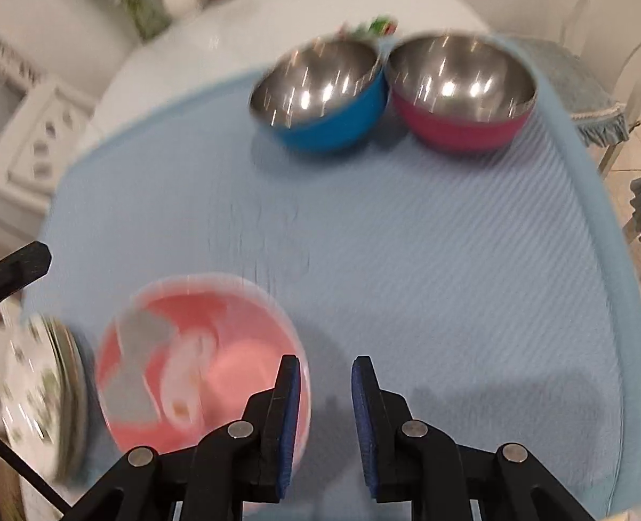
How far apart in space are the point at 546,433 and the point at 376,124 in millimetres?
275

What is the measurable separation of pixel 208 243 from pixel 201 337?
0.09 meters

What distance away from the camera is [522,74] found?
0.613 ft

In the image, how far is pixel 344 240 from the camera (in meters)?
0.24

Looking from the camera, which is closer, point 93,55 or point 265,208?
point 265,208

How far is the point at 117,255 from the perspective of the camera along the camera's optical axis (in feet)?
1.02

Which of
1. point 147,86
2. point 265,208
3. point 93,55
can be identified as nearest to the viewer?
point 265,208

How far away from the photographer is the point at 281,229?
0.26 m

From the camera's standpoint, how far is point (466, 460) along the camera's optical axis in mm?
65

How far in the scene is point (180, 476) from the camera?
62 millimetres

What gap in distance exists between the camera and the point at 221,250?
0.875ft

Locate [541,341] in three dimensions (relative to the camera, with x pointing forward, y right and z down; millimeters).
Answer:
(168, 139, 48)

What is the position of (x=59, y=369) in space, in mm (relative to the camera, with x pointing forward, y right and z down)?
(220, -243, 96)

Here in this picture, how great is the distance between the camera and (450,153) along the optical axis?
240 mm

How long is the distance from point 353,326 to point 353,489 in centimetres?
10.8

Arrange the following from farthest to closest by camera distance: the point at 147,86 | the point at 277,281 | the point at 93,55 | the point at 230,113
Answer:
the point at 93,55, the point at 147,86, the point at 230,113, the point at 277,281

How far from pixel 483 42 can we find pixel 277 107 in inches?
7.50

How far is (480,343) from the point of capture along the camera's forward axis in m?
0.18

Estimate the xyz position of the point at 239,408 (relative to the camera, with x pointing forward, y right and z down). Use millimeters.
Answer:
(208, -57, 103)

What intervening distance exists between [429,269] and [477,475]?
0.16 m

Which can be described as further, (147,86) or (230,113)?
(147,86)

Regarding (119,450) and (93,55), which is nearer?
(119,450)

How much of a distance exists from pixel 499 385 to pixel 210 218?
265 millimetres
